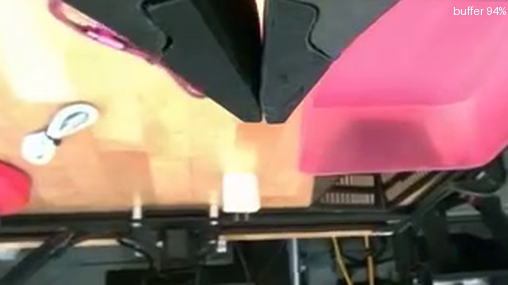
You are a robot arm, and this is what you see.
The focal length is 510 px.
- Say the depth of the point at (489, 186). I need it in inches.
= 25.1
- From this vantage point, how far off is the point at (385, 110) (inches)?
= 19.4
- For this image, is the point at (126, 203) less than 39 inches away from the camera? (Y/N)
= Y
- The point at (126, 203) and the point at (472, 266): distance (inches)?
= 73.5
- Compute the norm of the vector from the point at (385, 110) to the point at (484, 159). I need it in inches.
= 4.2
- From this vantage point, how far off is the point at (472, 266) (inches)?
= 83.3
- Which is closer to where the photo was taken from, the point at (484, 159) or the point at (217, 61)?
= point at (217, 61)
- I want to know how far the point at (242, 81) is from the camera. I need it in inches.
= 3.4
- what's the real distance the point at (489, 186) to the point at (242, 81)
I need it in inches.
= 25.2
